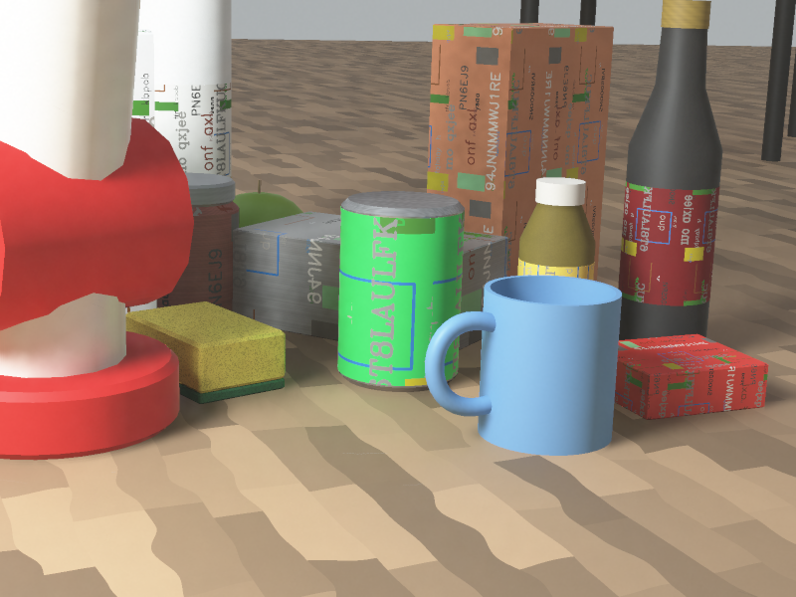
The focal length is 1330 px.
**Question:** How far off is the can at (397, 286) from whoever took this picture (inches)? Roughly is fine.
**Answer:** 30

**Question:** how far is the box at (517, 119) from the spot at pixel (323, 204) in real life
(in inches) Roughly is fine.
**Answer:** 21

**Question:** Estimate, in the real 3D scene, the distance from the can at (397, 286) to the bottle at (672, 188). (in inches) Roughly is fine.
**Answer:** 8

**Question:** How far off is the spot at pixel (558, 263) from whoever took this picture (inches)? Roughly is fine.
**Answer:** 32

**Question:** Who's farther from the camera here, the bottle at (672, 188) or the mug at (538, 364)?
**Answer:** bottle

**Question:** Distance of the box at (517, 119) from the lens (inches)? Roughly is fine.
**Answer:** 37

